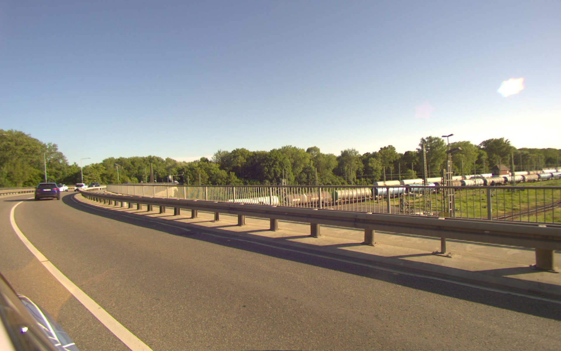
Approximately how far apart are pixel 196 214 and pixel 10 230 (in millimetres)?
5773

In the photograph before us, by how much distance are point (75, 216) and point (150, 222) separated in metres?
5.27

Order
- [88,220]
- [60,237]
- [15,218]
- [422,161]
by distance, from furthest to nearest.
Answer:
[422,161] > [15,218] > [88,220] > [60,237]

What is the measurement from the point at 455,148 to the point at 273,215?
1329 centimetres

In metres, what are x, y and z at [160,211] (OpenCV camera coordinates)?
(-4.84, 1.52, 12.22)

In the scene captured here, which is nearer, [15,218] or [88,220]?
[88,220]

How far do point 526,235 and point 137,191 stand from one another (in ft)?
78.1

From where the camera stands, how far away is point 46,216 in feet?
44.9

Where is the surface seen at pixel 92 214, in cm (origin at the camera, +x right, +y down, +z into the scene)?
(-894, 188, 1416)

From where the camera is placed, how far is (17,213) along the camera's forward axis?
49.3 feet

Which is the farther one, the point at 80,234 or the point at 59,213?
the point at 59,213

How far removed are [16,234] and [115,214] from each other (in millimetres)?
5046

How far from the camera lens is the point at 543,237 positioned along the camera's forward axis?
3974 millimetres

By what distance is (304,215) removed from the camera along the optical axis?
6638mm

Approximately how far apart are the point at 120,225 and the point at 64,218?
4.39m

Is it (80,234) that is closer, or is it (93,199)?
(80,234)

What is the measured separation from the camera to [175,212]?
12248mm

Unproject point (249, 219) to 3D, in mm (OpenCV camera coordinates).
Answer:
(-865, 1427, 9587)

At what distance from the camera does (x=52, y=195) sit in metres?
25.1

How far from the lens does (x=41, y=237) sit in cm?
784

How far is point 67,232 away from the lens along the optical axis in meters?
8.73

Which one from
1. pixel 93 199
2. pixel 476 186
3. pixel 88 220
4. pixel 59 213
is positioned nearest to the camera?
pixel 476 186

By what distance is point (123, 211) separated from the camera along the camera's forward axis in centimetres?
1404
